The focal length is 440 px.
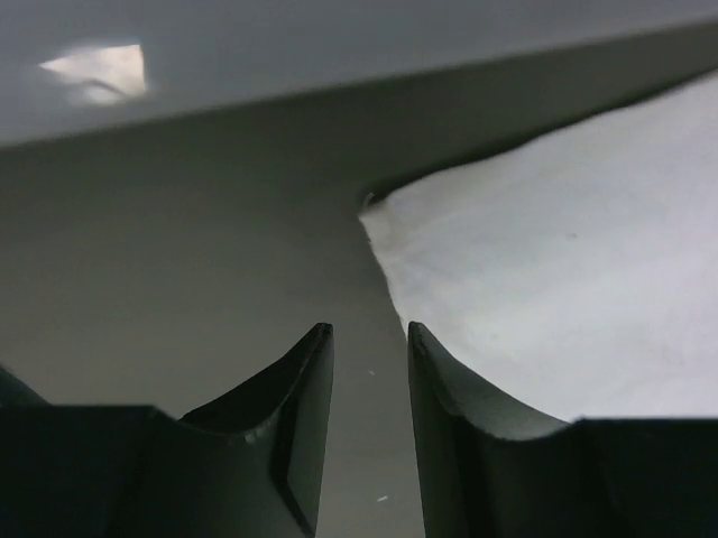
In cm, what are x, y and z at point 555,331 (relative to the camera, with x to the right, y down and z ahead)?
(10.1, 3.2, 23.0)

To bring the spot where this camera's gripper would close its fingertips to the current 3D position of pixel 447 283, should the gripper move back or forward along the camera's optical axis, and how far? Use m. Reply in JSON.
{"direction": "forward", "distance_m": 0.046}

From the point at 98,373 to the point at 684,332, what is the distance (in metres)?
0.313

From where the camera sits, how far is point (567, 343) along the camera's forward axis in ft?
0.784

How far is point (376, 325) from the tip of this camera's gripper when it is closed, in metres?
0.057

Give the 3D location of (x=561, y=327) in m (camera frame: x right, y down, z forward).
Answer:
(0.104, 0.031, 0.229)

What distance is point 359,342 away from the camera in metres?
0.211

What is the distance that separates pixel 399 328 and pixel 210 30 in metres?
0.143

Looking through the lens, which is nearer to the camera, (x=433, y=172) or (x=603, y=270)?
(x=433, y=172)

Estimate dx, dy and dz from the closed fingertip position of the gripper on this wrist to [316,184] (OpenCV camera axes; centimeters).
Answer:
(-1.8, -5.0, 0.7)

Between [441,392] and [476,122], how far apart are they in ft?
0.341

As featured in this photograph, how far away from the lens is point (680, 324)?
0.813ft

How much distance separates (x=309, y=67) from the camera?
5.18 inches

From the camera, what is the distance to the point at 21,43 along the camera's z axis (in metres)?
0.116

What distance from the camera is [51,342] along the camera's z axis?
0.590 ft

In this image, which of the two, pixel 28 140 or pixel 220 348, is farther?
pixel 220 348

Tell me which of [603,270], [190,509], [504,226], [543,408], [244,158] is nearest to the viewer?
[190,509]

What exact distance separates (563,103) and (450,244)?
0.217ft

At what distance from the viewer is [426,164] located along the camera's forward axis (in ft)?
0.518

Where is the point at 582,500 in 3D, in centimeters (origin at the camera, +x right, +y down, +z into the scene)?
(1.5, 1.6, 3.0)

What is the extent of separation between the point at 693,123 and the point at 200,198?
7.36 inches

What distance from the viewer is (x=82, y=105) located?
127mm

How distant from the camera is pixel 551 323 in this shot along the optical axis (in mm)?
225

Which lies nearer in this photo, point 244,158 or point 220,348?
point 244,158

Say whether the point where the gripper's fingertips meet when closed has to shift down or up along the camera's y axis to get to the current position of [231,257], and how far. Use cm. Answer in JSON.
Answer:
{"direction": "up", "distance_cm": 2.4}

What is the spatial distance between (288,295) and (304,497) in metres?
0.112

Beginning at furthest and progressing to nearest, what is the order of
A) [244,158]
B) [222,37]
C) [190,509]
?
[244,158] > [222,37] > [190,509]
